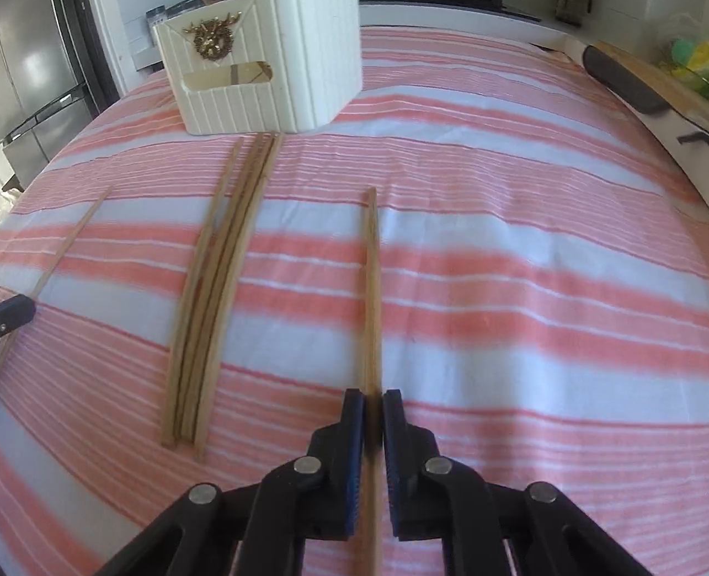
Which of these is closer to the viewer: the spot at pixel 324,479 or the spot at pixel 438,101?
Answer: spot at pixel 324,479
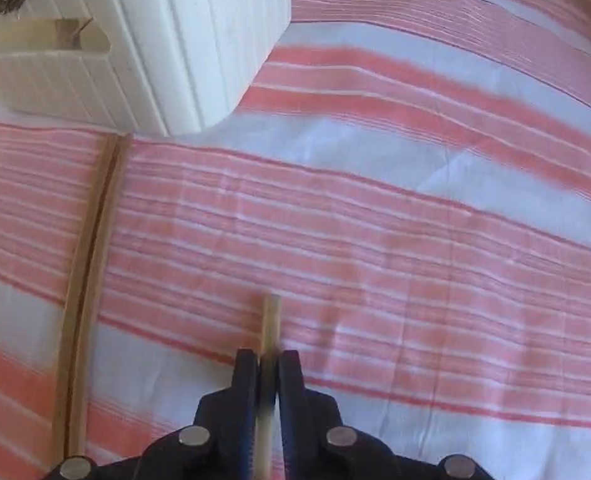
Which of these is closer to the viewer: the spot at pixel 286,244 or the spot at pixel 408,52?
Answer: spot at pixel 286,244
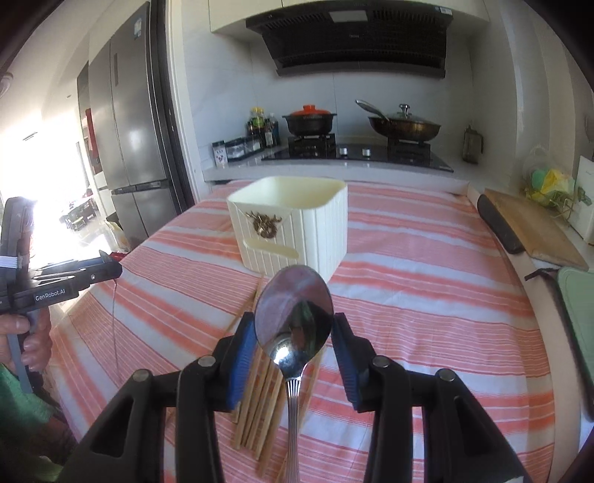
Which of these is closer to the viewer: the spot at pixel 284,138 or the spot at pixel 397,158?
Answer: spot at pixel 397,158
